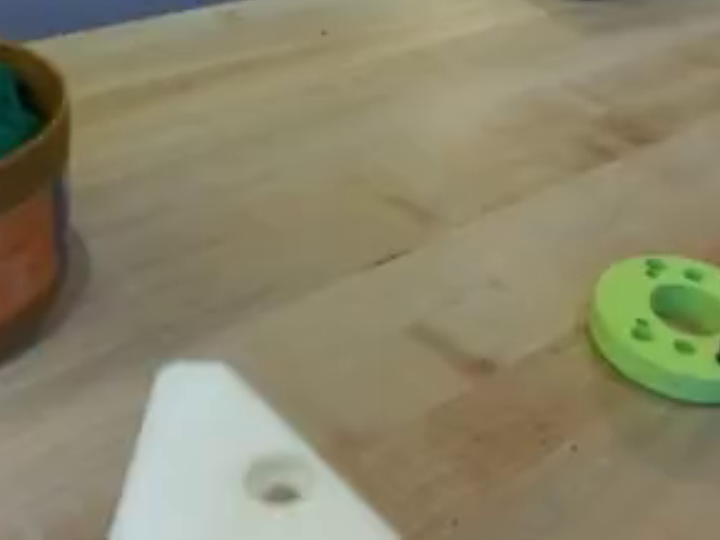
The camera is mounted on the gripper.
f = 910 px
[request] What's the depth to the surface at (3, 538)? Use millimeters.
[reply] Somewhere near 323 mm.
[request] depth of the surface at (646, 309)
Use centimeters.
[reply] It's about 42.3 cm away.
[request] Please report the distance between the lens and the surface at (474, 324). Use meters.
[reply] 0.432 m from the camera.
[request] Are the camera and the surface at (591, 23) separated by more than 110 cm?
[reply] No.
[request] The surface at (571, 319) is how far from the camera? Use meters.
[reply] It's roughly 0.442 m from the lens.
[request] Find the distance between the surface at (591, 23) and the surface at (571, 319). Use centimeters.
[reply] That's roughly 38.2 cm.
